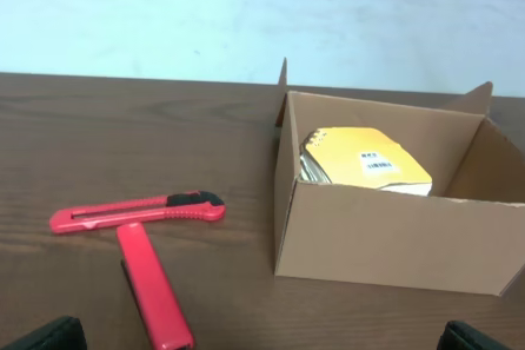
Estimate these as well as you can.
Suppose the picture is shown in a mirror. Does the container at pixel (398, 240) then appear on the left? yes
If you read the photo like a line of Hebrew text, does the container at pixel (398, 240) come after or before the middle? before
